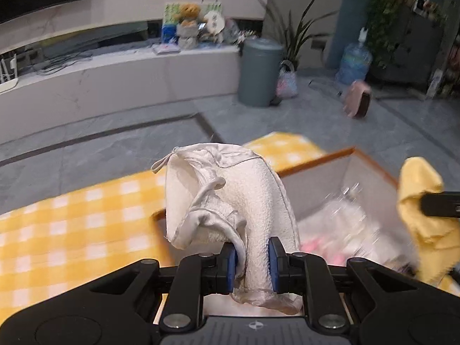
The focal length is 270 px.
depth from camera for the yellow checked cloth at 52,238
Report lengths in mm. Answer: 285 mm
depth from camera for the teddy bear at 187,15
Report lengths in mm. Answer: 1379 mm
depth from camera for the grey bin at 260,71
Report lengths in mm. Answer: 1478 mm
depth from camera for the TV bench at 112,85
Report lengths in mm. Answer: 1267 mm
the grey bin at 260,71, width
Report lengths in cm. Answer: 23.9 cm
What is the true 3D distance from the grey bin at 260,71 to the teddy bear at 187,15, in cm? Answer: 60.1 cm
